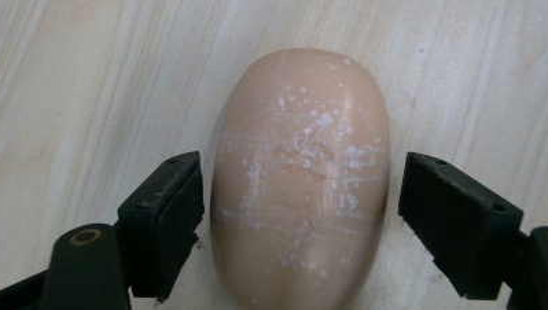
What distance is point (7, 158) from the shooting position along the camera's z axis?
125mm

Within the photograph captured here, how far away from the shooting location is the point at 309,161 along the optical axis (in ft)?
0.295

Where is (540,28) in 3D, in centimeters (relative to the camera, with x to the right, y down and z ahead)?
(10.3, -4.9, 11.3)

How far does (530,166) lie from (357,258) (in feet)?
0.262

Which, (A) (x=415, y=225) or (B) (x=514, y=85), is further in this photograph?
(B) (x=514, y=85)

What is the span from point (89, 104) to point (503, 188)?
16.8cm

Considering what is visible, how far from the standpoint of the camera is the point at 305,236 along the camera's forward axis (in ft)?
0.292

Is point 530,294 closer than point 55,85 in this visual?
Yes

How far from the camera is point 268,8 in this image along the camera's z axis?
0.394 ft

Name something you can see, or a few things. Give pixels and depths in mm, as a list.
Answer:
- soap (301, 179): 90 mm

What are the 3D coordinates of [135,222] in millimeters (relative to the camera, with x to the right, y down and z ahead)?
(-30, 15, 64)

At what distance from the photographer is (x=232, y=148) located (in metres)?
0.095

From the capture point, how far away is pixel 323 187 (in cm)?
8.9

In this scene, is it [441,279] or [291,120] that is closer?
[291,120]

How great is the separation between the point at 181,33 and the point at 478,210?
0.388 feet

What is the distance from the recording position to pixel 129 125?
122mm

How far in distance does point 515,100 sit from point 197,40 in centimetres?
12.8

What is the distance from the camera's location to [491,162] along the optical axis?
113mm
